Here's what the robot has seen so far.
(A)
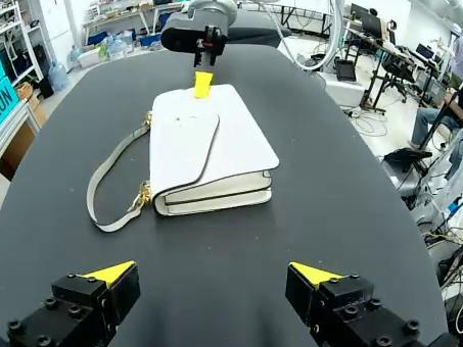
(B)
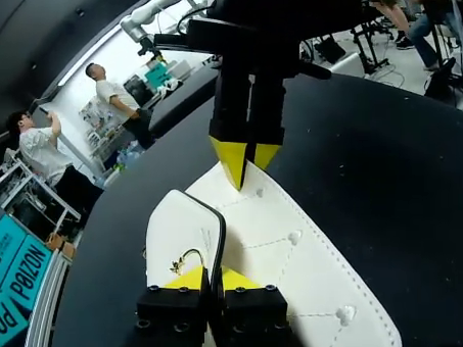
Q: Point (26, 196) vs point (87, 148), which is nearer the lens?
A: Point (26, 196), by the look of it.
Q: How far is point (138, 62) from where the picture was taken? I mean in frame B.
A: I'd say 4015 mm.
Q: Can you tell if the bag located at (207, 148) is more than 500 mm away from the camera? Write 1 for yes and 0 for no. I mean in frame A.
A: 0
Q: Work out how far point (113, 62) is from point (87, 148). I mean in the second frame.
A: approx 2094 mm
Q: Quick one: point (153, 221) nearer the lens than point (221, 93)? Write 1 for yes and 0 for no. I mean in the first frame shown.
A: 1
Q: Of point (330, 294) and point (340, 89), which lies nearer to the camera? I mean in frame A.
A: Point (330, 294), by the look of it.
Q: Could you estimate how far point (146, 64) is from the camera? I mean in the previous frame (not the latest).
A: Approximately 588 mm.
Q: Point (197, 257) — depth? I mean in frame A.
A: Roughly 209 mm.
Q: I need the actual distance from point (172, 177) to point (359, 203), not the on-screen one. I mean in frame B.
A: That's roughly 314 mm.
